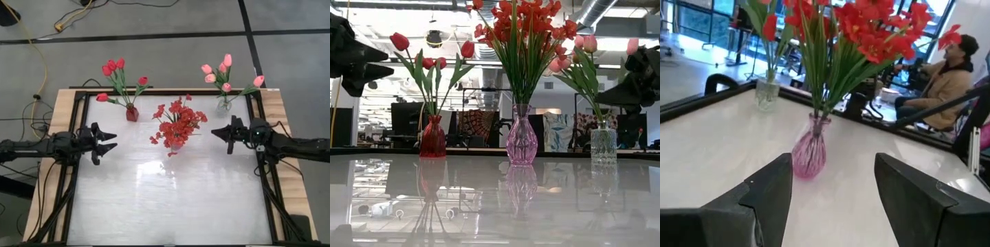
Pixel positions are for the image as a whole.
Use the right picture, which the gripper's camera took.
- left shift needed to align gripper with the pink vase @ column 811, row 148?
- yep
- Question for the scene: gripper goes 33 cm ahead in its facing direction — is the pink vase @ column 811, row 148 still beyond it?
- nope
